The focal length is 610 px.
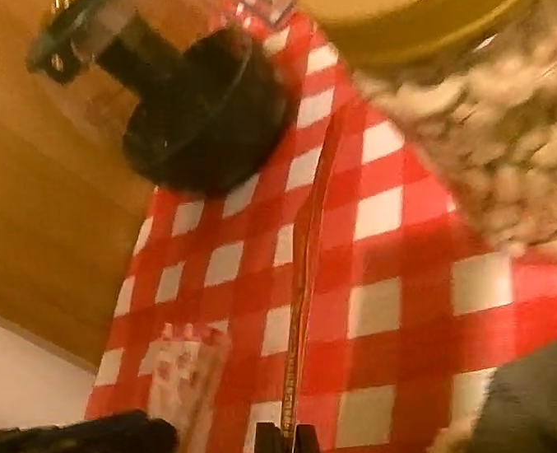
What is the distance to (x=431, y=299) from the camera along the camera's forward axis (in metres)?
0.271

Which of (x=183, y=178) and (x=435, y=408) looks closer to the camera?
(x=435, y=408)

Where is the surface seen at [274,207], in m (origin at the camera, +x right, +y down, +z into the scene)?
(-0.003, -0.012, 0.386)

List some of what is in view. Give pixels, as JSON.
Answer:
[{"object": "flat red-and-black packet", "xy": [305, 266]}]

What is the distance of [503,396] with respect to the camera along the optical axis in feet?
0.651

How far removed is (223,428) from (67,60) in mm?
225

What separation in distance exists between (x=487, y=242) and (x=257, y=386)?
0.138m

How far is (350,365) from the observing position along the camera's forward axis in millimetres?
281

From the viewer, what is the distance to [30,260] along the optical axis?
41.1 cm

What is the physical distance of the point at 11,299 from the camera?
1.286ft

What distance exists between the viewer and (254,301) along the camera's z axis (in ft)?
1.148

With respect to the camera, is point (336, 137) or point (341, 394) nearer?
point (341, 394)

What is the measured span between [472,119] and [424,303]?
109 mm

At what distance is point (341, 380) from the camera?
279 millimetres

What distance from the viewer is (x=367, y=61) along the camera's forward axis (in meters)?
0.188

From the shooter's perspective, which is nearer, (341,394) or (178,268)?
(341,394)

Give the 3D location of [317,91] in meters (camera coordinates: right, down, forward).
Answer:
(0.027, -0.095, 0.427)

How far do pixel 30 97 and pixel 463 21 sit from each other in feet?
1.225
